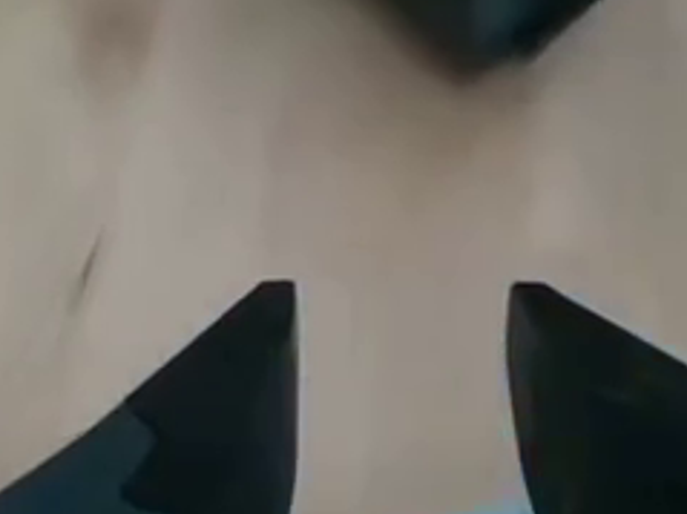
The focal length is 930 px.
Query: quick check: pixel column 642, row 53 or pixel column 599, row 337 closer to cam?
Result: pixel column 599, row 337
Query: Compute the depth of pixel column 185, row 360 in camera coordinates.
Result: 8.2 cm
Query: Estimate the distance from the camera to pixel column 458, row 162.
Result: 32.4 cm
Query: Tell me the distance between the camera and pixel column 136, row 262.
Result: 29.4 cm
Query: What is the distance between the camera and pixel column 340, row 311?
Result: 30.1 cm
Query: Compute the depth of pixel column 329, row 193 in camera coordinates.
Result: 31.2 cm
Query: distance pixel column 136, row 262 and pixel column 185, row 360
Result: 21.8 cm
Query: Distance, pixel column 599, row 337 to pixel column 329, row 193?
Result: 22.6 cm
